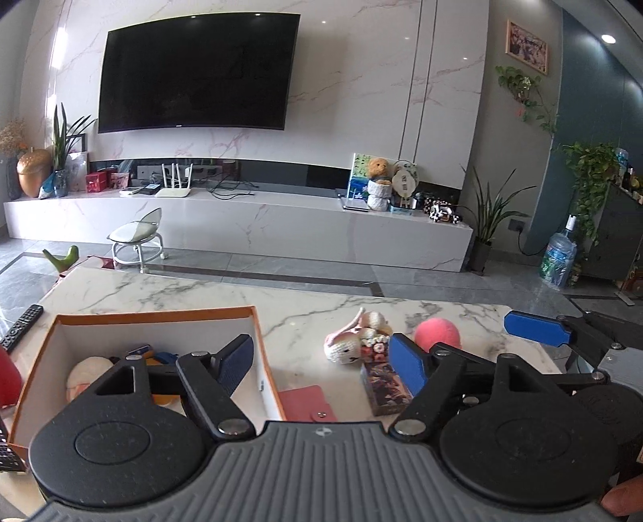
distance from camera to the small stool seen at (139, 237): 1.240 m
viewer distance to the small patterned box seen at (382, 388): 0.400 m
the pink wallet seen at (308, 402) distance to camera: 0.367 m
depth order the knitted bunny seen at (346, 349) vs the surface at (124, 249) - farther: the surface at (124, 249)
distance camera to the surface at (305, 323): 0.550 m
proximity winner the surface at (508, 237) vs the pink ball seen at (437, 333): the pink ball seen at (437, 333)
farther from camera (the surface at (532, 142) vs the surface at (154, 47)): the surface at (532, 142)
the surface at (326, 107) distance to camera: 1.530 m
